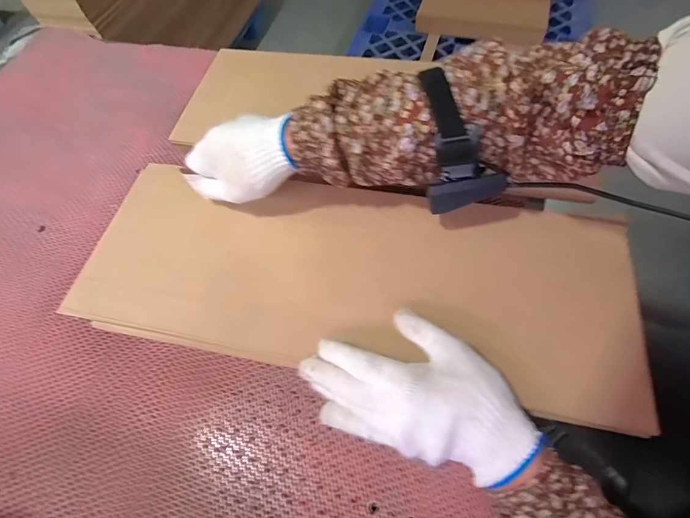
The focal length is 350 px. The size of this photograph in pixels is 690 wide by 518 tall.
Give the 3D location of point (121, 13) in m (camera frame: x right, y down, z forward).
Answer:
(-0.646, -0.709, 1.006)

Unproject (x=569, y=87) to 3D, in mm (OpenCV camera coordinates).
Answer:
(144, -110, 227)

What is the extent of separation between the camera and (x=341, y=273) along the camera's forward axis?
1.244 feet

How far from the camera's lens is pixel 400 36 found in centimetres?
146.4

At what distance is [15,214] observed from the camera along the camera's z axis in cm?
45.6

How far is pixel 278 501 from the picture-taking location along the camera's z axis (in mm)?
301

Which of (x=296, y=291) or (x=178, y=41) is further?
(x=178, y=41)

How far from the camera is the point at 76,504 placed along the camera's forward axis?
0.997ft

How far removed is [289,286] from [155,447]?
0.192 meters

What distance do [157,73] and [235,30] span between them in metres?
1.295

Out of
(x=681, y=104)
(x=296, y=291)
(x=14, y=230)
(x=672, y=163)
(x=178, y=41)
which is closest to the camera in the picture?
(x=681, y=104)

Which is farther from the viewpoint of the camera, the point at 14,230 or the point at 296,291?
the point at 14,230

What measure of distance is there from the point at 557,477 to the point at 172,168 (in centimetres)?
48.5

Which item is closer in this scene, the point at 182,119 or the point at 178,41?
the point at 182,119

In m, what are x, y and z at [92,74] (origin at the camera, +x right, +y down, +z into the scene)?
(-0.408, -0.297, 0.562)

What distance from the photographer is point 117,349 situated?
1.216ft

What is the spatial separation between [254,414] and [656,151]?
36.9cm

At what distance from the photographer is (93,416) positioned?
1.124ft

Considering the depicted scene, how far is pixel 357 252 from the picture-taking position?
0.388 m

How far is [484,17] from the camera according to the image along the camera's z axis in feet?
4.586

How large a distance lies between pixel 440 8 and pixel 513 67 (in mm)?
1471

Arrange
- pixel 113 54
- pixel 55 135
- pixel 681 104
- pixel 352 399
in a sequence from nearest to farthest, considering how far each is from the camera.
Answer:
pixel 681 104
pixel 352 399
pixel 55 135
pixel 113 54

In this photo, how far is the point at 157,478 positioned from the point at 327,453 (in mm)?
154
